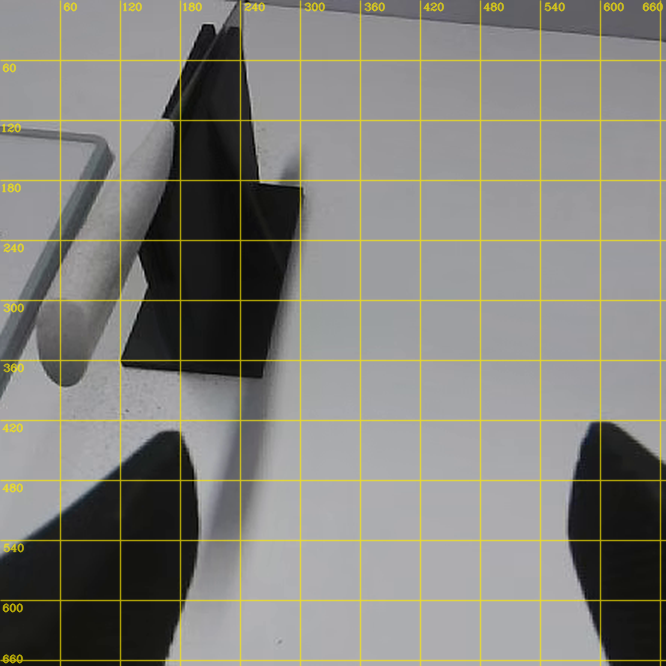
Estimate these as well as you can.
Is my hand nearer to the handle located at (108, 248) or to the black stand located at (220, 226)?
the handle
